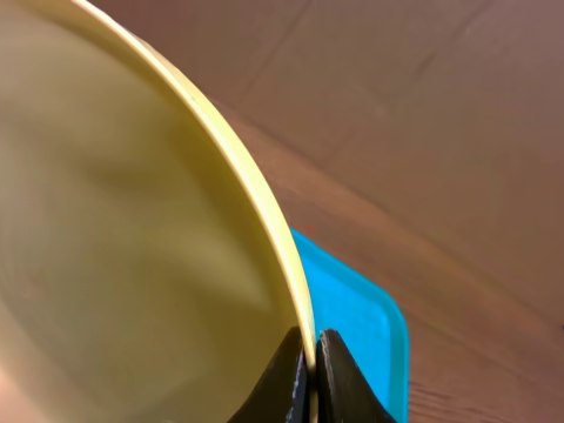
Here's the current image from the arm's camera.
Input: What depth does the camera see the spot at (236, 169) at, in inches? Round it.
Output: 3
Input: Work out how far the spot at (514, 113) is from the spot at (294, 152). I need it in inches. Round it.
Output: 11
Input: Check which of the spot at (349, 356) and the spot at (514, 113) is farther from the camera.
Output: spot at (514, 113)
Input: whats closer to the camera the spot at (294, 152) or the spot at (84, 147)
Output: spot at (84, 147)
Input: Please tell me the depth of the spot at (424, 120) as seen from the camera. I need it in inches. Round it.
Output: 19
